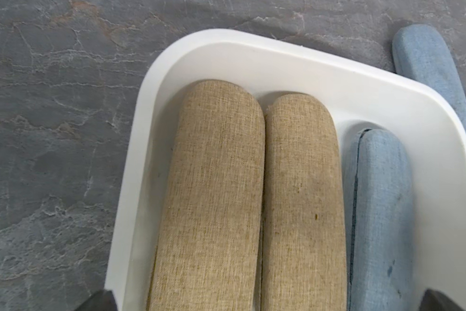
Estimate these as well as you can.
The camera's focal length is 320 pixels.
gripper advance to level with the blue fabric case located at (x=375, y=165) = 14.7 cm
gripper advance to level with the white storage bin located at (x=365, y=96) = 16.4 cm
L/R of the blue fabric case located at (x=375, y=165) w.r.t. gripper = Right
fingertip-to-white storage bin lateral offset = 7.4 cm to the right
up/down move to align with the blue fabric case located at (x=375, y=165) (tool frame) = 5.4 cm down
